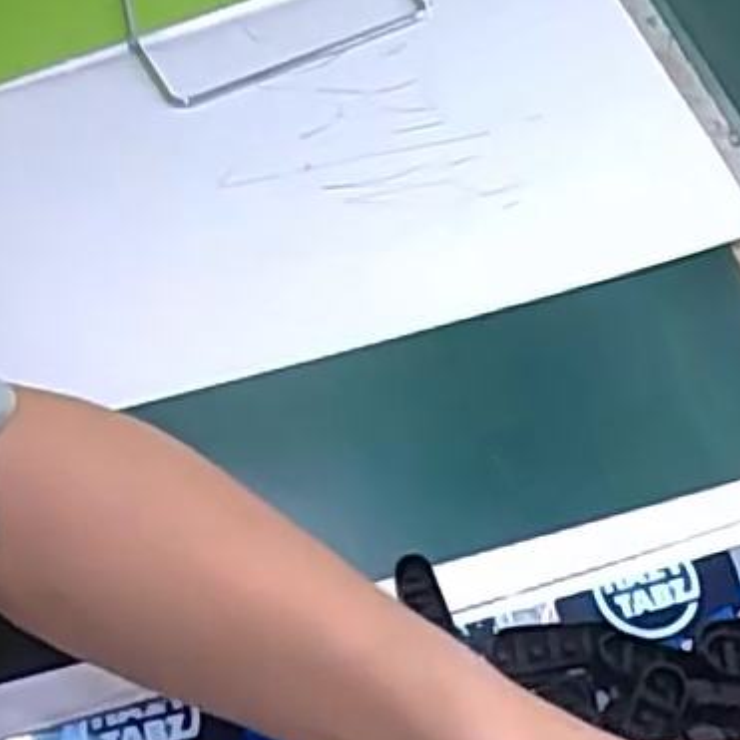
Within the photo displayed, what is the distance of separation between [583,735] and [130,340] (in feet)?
1.458

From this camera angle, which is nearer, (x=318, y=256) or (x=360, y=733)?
(x=360, y=733)

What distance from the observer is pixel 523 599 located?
1.528 ft

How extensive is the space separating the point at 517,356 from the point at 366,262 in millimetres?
121

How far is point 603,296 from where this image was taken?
0.545m

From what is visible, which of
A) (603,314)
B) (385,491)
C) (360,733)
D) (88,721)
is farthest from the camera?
(603,314)

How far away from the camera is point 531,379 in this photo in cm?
51.9

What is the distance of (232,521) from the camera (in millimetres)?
372

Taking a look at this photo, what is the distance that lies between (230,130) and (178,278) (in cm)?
9.5

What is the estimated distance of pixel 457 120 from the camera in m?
0.607

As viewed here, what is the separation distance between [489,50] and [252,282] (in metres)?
0.179

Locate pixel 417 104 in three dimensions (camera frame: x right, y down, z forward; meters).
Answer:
(0.024, -0.133, 0.608)

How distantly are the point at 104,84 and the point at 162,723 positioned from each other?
0.333 metres

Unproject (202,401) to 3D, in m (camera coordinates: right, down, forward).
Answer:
(-0.071, 0.013, 0.523)

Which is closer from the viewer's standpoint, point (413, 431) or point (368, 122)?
point (413, 431)

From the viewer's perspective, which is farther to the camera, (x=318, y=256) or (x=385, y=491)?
(x=318, y=256)

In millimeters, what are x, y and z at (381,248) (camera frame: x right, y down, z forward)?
(6, -60, 605)

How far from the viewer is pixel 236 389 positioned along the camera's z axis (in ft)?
1.723

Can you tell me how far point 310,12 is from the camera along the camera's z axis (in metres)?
0.635

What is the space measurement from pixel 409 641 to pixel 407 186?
290 millimetres

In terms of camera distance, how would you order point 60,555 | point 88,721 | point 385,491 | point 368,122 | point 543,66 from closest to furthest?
1. point 60,555
2. point 88,721
3. point 385,491
4. point 368,122
5. point 543,66

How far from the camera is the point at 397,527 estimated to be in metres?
0.481

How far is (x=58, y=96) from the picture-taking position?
630 mm
